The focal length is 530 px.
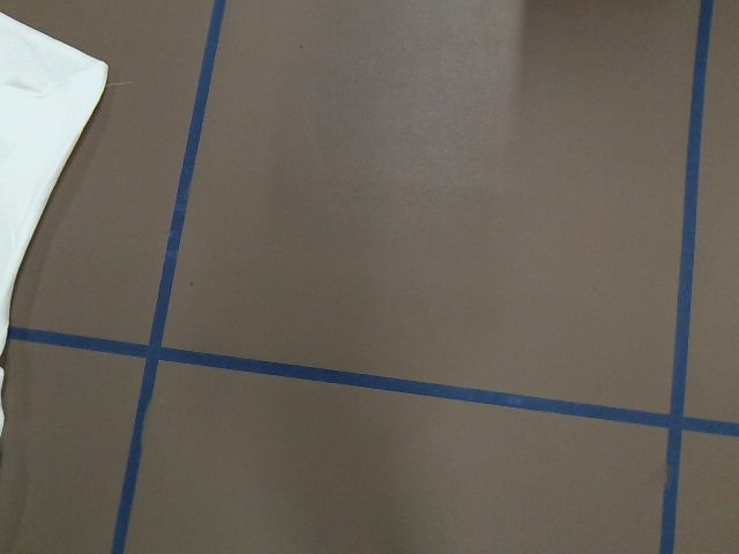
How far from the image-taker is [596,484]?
395 millimetres

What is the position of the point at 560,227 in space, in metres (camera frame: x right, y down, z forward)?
(0.149, -0.037, 0.418)

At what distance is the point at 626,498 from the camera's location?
393mm

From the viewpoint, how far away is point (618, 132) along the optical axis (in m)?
0.426

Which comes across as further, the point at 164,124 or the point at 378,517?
the point at 164,124

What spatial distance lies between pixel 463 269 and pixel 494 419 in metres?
0.116

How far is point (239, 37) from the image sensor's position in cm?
44.6

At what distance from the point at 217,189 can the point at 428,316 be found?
197 mm

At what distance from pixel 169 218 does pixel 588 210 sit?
33.3 centimetres

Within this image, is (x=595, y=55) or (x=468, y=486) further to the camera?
(x=595, y=55)

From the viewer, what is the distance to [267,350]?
16.29 inches

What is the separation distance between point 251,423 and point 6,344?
20.5 cm

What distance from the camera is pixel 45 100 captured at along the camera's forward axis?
443 millimetres

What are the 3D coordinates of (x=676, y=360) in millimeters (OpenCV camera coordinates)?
(231, 65, 404)

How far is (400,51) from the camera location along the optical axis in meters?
0.440

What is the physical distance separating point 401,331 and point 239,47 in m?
0.271

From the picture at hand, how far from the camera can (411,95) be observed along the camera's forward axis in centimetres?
43.5

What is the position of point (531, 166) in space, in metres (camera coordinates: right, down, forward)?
(0.128, -0.086, 0.425)

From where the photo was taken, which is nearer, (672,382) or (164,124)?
(672,382)

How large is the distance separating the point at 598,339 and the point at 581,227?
0.287 feet

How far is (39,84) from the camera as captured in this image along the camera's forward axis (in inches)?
17.57
